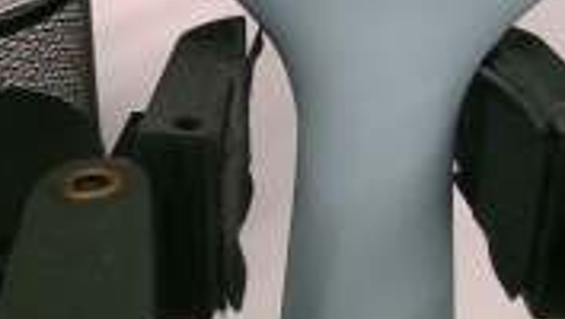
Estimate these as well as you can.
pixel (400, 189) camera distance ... 9 cm.
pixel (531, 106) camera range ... 8 cm.
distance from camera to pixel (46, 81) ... 20 cm.
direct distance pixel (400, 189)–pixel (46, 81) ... 15 cm.
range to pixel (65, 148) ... 23 cm.
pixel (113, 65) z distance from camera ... 32 cm.
